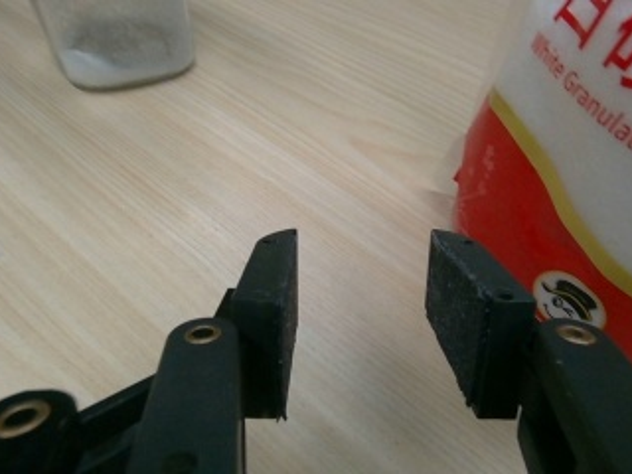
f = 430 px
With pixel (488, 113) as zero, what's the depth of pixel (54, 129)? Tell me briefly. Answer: Around 0.059 m deeper.
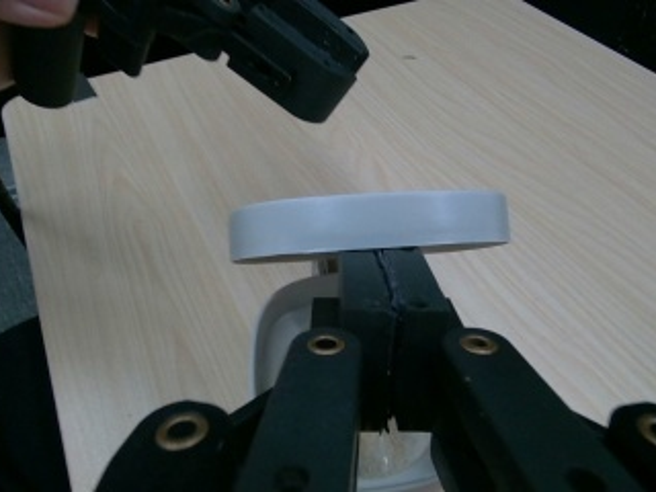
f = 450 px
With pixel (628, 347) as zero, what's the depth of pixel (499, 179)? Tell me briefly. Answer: Around 0.089 m deeper.
